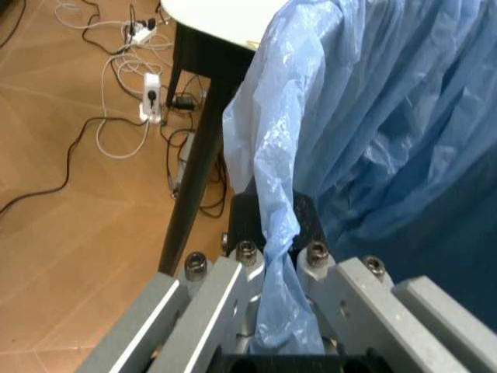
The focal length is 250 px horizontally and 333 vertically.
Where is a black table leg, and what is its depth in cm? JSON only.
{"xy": [206, 147], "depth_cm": 41.9}
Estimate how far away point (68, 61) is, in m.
1.229
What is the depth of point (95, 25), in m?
1.432
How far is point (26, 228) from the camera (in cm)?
81.5
